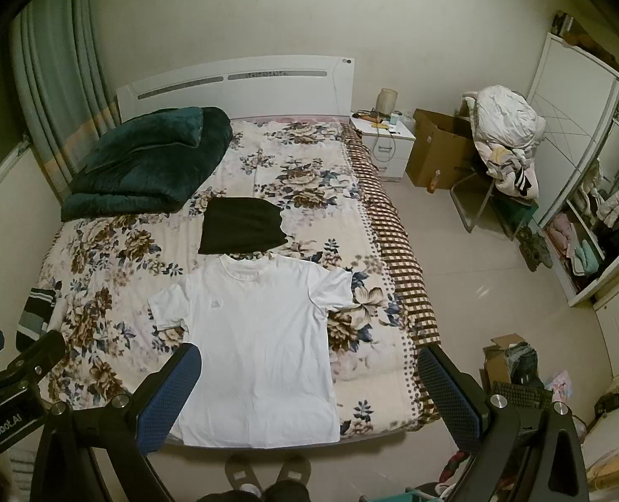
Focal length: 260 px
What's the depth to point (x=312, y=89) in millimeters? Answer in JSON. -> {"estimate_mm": 1634}
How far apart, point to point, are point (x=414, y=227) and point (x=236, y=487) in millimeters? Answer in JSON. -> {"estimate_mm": 1913}
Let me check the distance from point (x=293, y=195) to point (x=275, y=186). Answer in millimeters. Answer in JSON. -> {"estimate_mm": 112}
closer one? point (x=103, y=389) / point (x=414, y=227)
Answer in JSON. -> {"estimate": "point (x=103, y=389)"}
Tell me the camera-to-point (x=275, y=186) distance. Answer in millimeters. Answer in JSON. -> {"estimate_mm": 1162}
